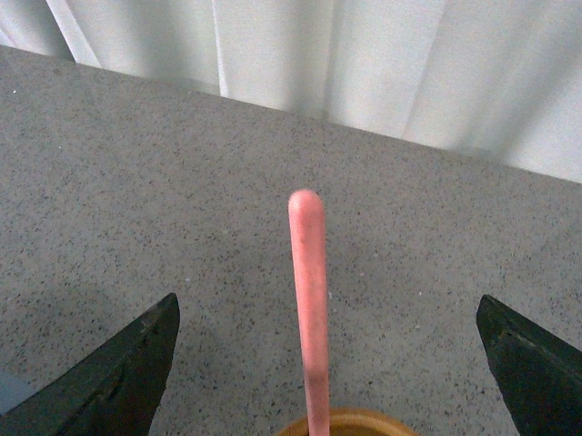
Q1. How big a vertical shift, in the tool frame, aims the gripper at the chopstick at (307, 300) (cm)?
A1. 0.8 up

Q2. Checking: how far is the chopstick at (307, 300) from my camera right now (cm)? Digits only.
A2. 9.0

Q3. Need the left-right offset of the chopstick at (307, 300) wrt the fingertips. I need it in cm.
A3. 0.4 left

